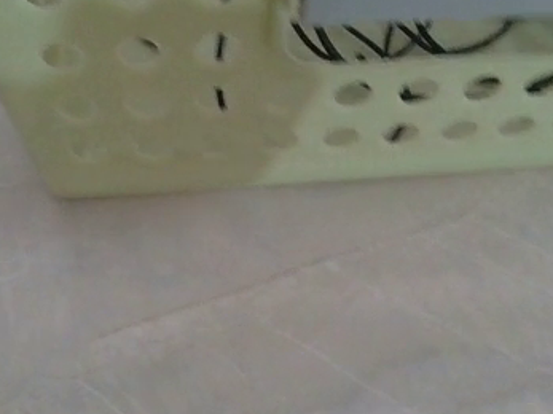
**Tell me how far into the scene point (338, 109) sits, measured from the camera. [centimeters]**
Seen from the camera, point (338, 109) lies at a depth of 13.8 cm.

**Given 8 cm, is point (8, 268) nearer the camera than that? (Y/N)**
N

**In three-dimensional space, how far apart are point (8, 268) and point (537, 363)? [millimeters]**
Point (537, 363) lies at a distance from point (8, 268) of about 127 mm.

